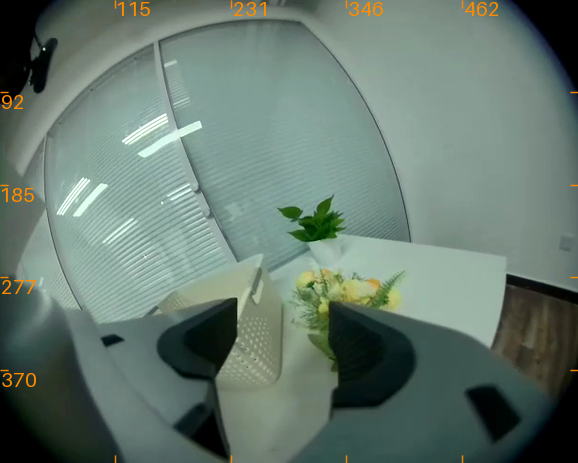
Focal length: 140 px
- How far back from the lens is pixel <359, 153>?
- 68.5 centimetres
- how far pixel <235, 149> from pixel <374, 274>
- 64.5 centimetres
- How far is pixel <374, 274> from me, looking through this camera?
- 30.3 centimetres
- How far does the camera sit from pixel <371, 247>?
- 42.1 centimetres
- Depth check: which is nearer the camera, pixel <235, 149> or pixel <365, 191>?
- pixel <235, 149>
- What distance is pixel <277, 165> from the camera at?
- 56.8 centimetres
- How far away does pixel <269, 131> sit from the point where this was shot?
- 54.6 centimetres
